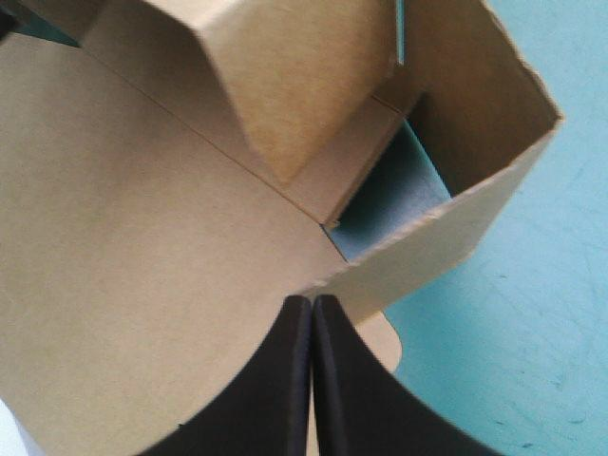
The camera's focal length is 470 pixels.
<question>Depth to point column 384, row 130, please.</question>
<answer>33.9 centimeters</answer>
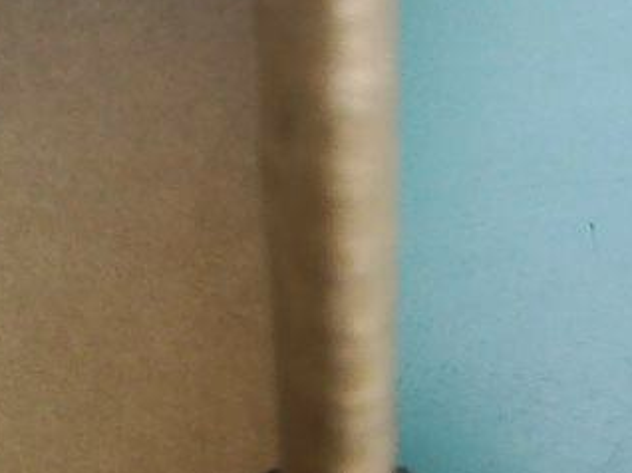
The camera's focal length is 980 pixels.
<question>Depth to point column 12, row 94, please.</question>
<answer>15.5 centimeters</answer>
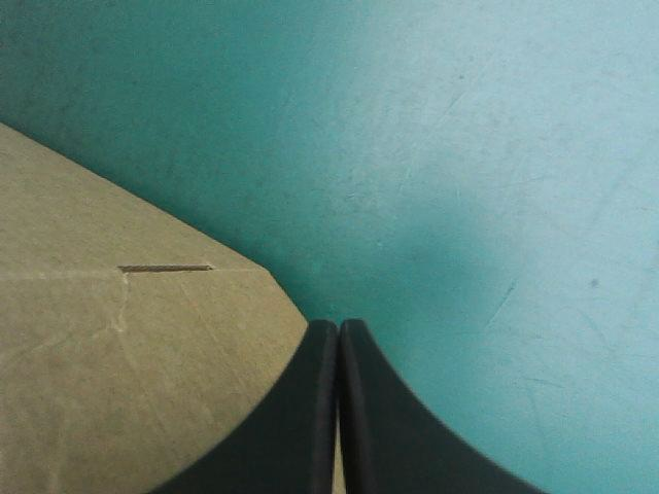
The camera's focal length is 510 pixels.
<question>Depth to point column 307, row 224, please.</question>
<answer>26.8 centimeters</answer>
